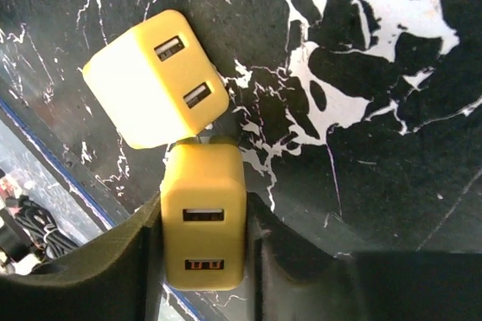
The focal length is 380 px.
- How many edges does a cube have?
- A cube has 12 edges.
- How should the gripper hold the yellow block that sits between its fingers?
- Close the fingers gently on its two plain sides and keep them clear of the port openings.
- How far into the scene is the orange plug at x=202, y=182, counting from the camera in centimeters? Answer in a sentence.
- I'd estimate 11.5 centimetres.
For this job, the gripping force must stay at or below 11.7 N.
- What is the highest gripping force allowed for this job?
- The highest gripping force allowed is 11.7 N.
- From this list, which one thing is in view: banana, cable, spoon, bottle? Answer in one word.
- Cable
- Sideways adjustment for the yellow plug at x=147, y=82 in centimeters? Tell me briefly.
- Roughly 1.8 centimetres left.
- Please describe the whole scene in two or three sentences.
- Two yellow blocks with USB-style ports lie on a dark surface with white marble-like streaks. Blurry dark gripper fingers are at the bottom, on either side of one of the blocks. A coiled black cable can be seen beyond the edge of the surface on the left.
